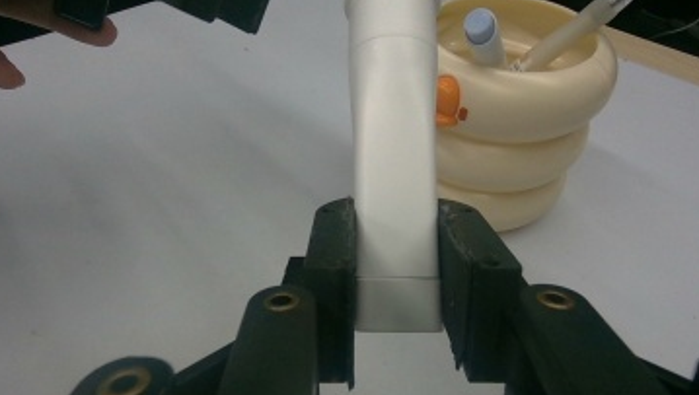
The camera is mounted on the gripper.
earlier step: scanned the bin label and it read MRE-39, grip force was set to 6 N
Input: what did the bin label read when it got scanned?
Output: MRE-39
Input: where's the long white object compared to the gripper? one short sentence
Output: it's in between the two dark gripper jaws.
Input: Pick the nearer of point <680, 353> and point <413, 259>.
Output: point <413, 259>
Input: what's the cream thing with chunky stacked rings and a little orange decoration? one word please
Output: cup
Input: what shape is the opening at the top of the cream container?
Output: round
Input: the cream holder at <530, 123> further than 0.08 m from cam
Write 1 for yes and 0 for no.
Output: 1
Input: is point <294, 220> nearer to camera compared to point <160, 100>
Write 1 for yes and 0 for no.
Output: 1
